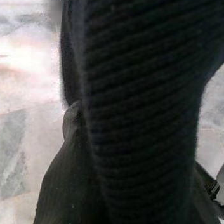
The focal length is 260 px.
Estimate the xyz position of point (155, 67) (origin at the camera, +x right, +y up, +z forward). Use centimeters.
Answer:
(1.0, 1.1, 6.1)

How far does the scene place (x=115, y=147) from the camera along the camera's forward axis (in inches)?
2.66

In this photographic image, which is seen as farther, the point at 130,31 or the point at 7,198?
the point at 7,198

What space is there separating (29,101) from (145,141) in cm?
72.4

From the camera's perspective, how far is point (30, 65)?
0.783 metres

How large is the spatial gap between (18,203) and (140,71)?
0.692 meters

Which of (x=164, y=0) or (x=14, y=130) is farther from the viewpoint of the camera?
(x=14, y=130)

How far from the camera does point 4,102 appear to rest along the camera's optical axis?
73.3 cm

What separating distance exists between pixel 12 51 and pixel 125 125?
81.6 cm

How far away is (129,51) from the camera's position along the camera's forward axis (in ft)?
0.198

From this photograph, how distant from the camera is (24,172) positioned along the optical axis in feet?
2.234

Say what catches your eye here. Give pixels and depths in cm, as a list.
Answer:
- knit fabric (143, 78): 6.2 cm

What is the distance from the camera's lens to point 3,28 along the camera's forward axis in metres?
0.812

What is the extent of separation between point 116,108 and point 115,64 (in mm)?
11

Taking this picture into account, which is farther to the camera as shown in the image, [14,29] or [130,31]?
[14,29]

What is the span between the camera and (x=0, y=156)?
68.4cm

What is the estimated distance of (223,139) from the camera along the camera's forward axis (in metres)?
0.780

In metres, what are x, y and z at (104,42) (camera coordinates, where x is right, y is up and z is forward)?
(-0.002, 0.017, 0.061)
